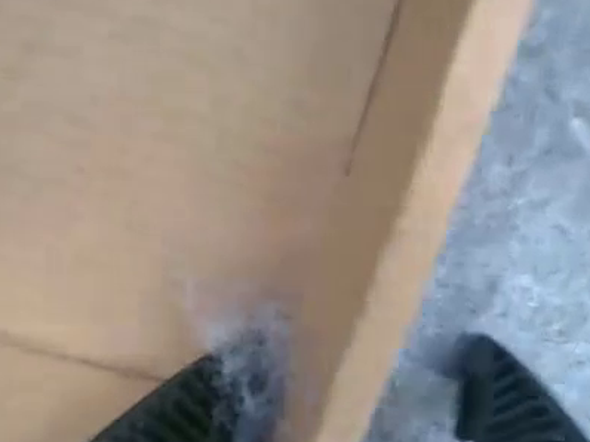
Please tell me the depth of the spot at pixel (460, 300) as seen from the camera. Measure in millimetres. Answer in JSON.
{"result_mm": 121}
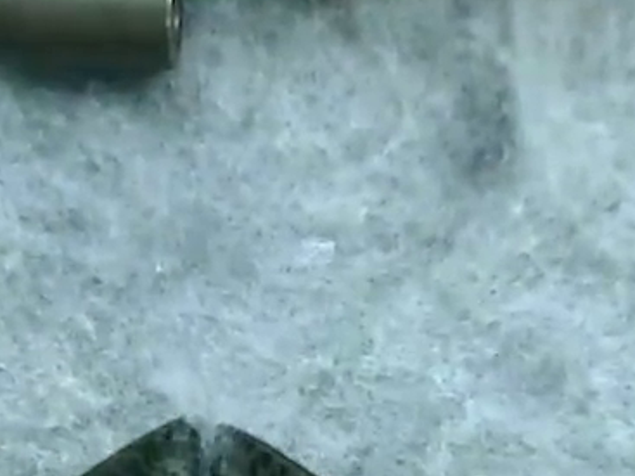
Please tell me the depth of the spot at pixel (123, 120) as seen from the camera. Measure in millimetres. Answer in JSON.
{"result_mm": 135}
